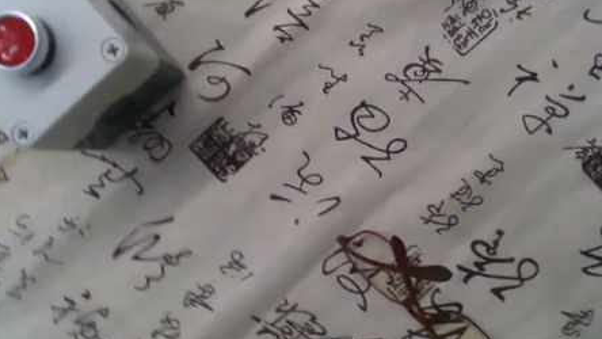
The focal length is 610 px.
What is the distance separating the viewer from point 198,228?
14.88 inches

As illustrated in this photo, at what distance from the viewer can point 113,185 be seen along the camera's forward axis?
383 millimetres

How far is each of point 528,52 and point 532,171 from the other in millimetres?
70

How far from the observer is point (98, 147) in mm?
372

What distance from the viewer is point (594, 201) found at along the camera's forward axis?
1.140 ft

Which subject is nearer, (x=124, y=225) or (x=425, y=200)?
(x=425, y=200)

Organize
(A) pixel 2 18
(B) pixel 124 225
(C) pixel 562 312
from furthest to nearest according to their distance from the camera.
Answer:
(B) pixel 124 225 → (C) pixel 562 312 → (A) pixel 2 18

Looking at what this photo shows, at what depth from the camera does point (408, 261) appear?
1.188 feet

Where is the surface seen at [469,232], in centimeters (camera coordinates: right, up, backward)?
(10.0, -3.7, -35.7)

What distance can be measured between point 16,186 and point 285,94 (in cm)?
17.4

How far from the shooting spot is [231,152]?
37.4 cm

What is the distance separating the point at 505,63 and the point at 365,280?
153 millimetres

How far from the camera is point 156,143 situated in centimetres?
37.9

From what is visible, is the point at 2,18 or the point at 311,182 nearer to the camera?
the point at 2,18

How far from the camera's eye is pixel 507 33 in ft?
1.16

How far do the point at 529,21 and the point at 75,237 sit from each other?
301 millimetres

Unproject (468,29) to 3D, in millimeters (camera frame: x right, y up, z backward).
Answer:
(98, 82, -355)

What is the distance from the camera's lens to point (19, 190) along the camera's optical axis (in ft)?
1.28

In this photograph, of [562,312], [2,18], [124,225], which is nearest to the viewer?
[2,18]

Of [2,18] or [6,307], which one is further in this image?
[6,307]

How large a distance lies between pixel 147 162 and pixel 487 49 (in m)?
0.21

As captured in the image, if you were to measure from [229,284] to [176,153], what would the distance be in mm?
85

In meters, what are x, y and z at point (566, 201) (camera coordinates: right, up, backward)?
(0.155, -0.019, -0.349)
